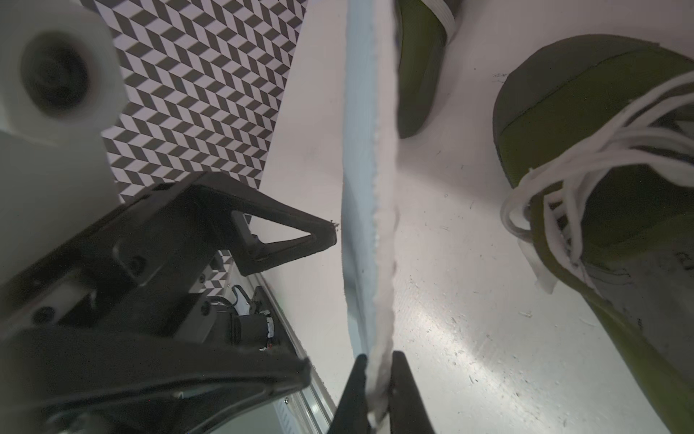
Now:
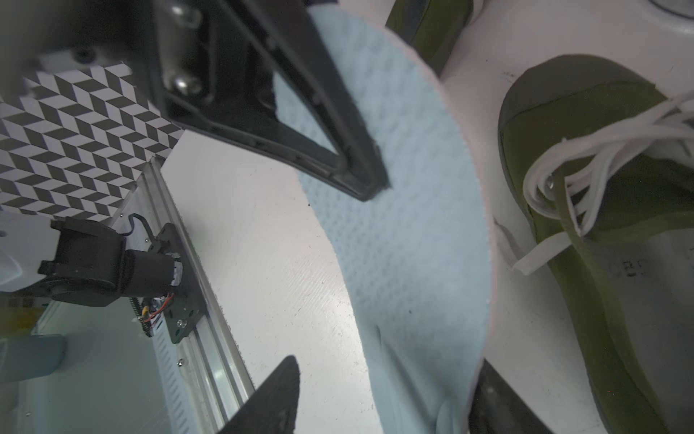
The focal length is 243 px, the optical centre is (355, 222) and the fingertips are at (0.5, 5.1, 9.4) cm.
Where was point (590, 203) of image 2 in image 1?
[570, 231]
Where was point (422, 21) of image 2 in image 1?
[401, 65]
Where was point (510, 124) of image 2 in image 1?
[504, 136]
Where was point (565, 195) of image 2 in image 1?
[544, 223]
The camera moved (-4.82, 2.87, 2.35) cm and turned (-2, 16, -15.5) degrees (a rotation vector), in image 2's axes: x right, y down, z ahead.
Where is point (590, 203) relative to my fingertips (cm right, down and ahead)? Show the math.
Same point in image 1: (570, 231)
Lens distortion: small
With the camera's turn undone = (570, 231) rotated by (2, -16, 15.5) degrees = (464, 261)
Parallax in x = 464 - 590 = -126 px
Pixels from centre = 464 - 355 = 109 px
Depth = (focal length * move right - pixels from centre * move ahead) / parallax = (243 * (-4.82) - 109 * 2.35) / (-126) = (-1171.26 - 256.15) / (-126) = -1427.41 / (-126) = 11.3 cm
Right of the camera = (x - centre x) * depth / focal length = (590 - 355) * 11.3 / 243 = 10.9 cm
Down from the camera = (y - centre y) * depth / focal length = (203 - 222) * 11.3 / 243 = -0.9 cm
Offset = (right, down, depth) - fingertips = (10.9, -0.9, 11.3) - (0.5, 5.1, 9.4) = (10.4, -6.0, 1.9) cm
Between the fingers? no
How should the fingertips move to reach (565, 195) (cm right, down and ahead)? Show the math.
Same point in image 1: (544, 223)
Lens distortion: small
With the camera's turn undone = (544, 223) rotated by (2, -16, 15.5) degrees = (448, 250)
Parallax in x = 448 - 565 = -117 px
Pixels from centre = 448 - 355 = 93 px
Depth = (focal length * move right - pixels from centre * move ahead) / parallax = (243 * (-4.82) - 93 * 2.35) / (-117) = (-1171.26 - 218.55) / (-117) = -1389.81 / (-117) = 11.9 cm
Right of the camera = (x - centre x) * depth / focal length = (565 - 355) * 11.9 / 243 = 10.3 cm
Down from the camera = (y - centre y) * depth / focal length = (195 - 222) * 11.9 / 243 = -1.3 cm
Offset = (right, down, depth) - fingertips = (10.3, -1.3, 11.9) - (0.5, 5.1, 9.4) = (9.8, -6.4, 2.5) cm
Between the fingers? no
